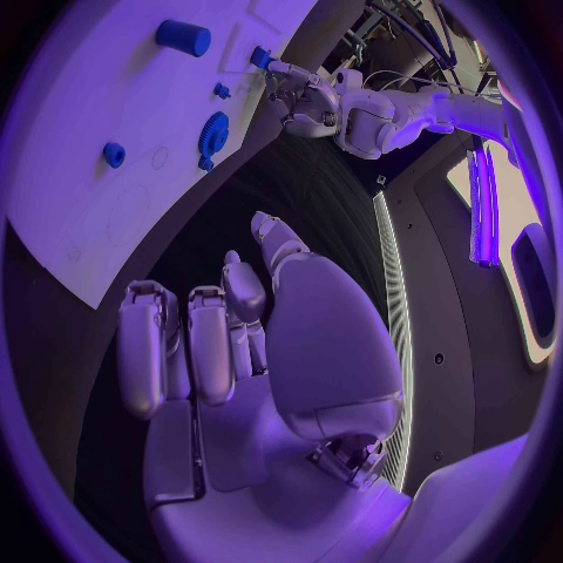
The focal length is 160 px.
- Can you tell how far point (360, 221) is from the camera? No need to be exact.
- 175 cm
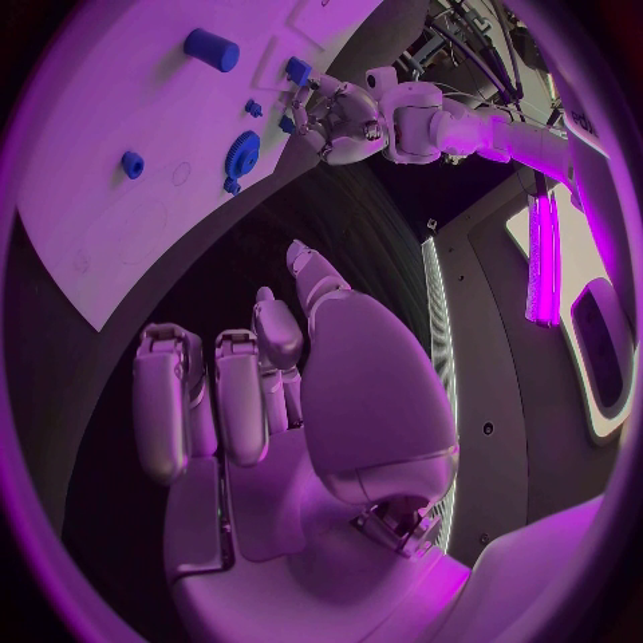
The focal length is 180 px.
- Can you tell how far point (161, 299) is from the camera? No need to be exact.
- 24 cm
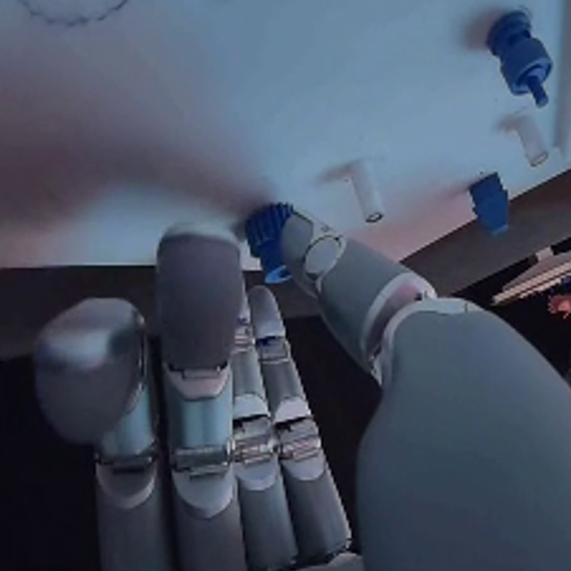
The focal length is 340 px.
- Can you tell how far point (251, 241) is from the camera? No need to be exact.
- 14 cm
